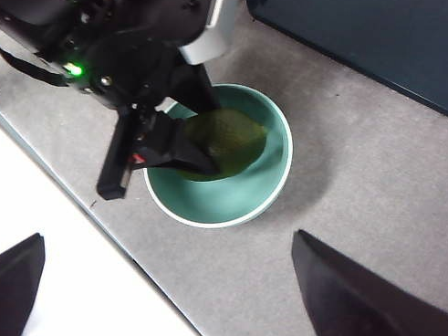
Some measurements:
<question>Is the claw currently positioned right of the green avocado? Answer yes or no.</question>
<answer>no</answer>
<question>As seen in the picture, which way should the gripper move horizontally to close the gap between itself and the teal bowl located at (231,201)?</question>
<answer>right</answer>
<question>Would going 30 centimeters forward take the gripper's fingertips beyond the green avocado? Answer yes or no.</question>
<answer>yes</answer>
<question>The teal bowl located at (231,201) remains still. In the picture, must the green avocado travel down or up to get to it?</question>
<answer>down</answer>
